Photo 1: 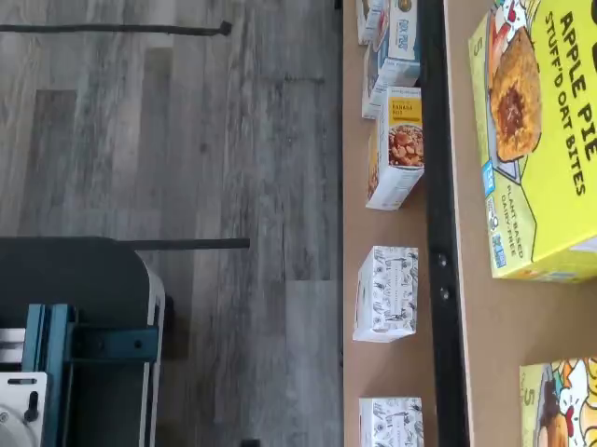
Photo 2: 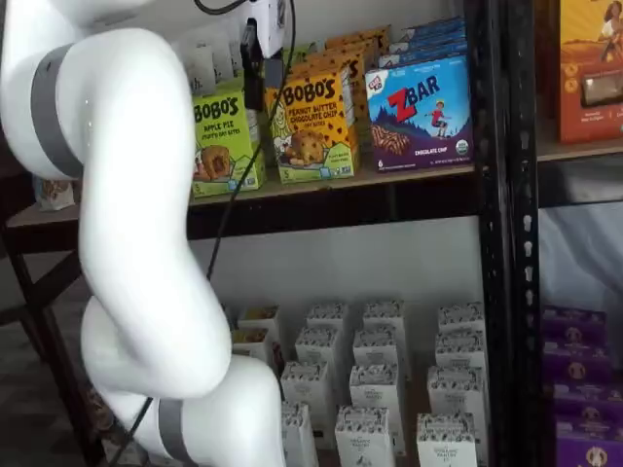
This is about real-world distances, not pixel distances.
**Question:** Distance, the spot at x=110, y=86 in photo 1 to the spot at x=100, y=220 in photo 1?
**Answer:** 0.278m.

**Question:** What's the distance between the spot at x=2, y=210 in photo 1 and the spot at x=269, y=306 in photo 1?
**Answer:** 0.534m.

